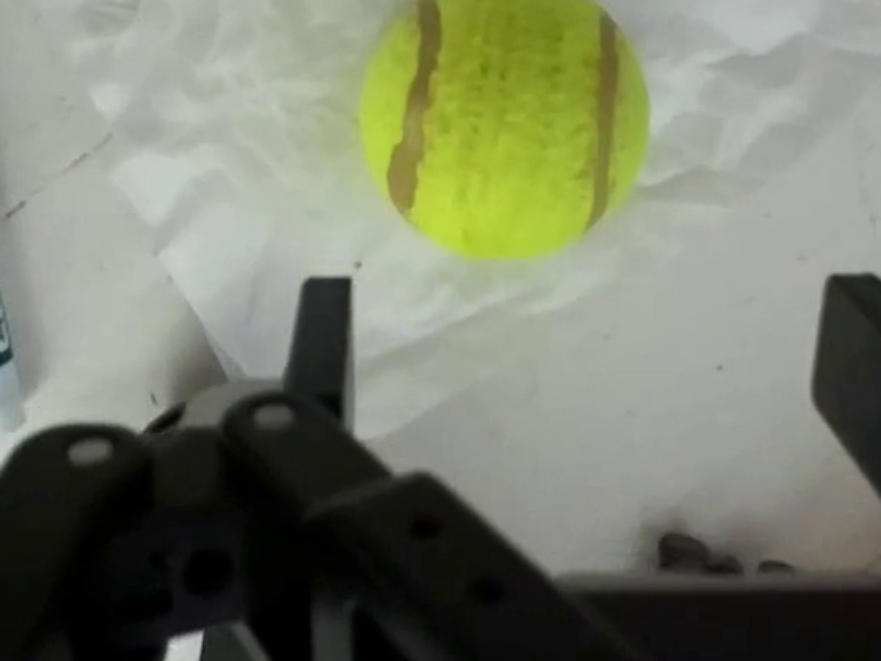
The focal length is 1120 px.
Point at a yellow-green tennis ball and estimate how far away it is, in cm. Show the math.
Location: (506, 113)
Edge pixels: (395, 205), (612, 21)
Apparent size = sqrt((612 - 395)^2 + (205 - 21)^2) = 285 px
Physical size: about 5.8 cm
Depth = focal length * physical size / apparent size = 1120 * 5.8 / 285 = 22.8 cm
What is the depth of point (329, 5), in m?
0.259
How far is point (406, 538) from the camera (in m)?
0.093
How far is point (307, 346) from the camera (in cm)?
13.7
